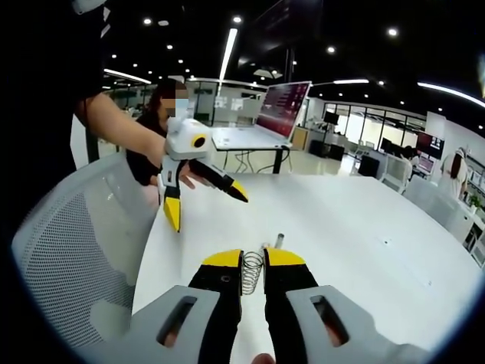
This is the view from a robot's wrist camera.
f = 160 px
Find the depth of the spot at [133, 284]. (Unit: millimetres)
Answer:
Approximately 191 mm.
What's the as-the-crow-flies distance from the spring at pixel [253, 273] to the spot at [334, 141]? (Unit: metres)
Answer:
Approximately 5.657 m.
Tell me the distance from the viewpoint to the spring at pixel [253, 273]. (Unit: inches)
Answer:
Approximately 4.5 in.
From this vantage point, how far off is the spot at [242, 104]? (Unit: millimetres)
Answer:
Approximately 5187 mm.
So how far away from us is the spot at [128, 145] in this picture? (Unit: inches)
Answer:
Approximately 10.6 in.
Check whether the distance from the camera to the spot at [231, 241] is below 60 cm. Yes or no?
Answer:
Yes.
